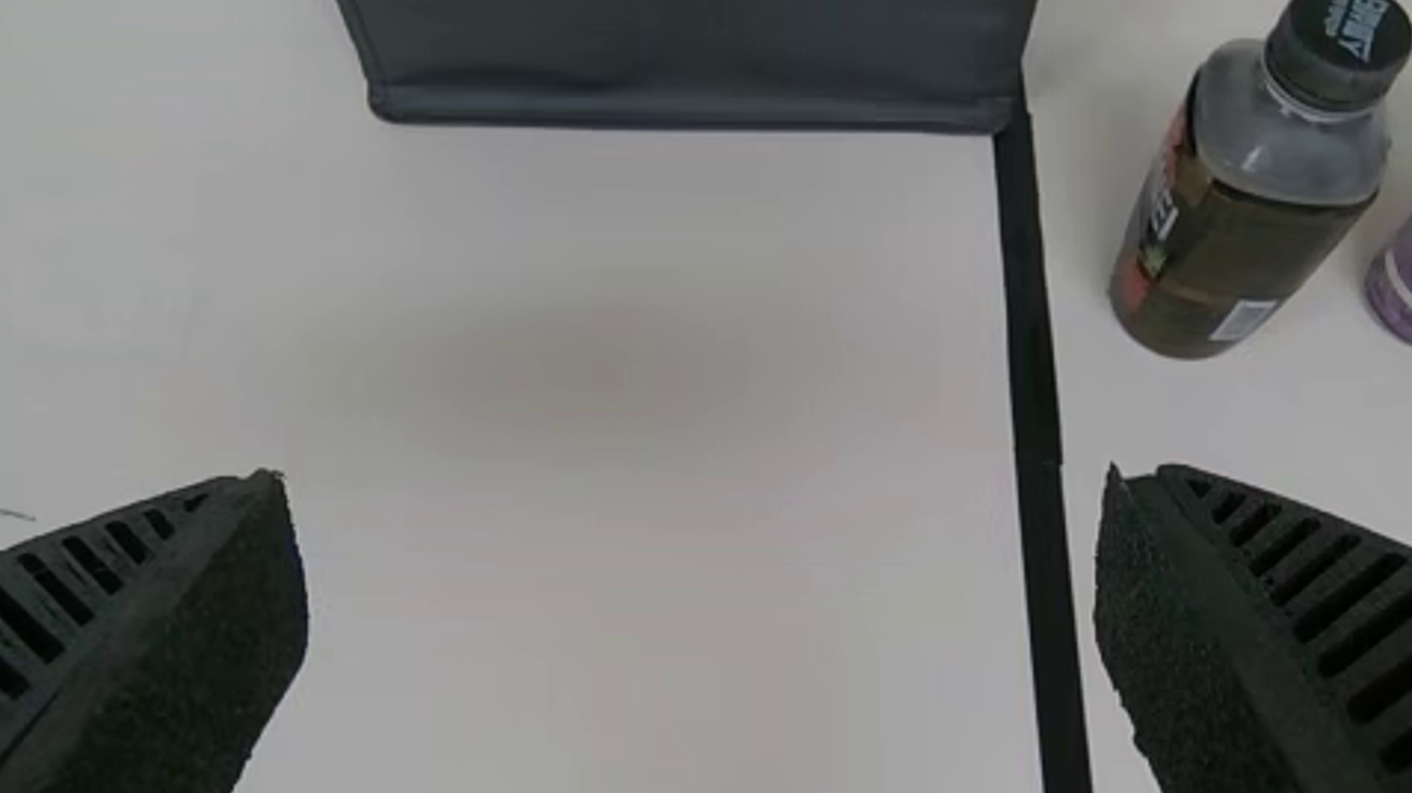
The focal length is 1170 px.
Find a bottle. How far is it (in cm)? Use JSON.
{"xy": [1271, 161], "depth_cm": 38.2}
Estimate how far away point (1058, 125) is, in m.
0.550
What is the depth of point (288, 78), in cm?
55.2
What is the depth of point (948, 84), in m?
0.527
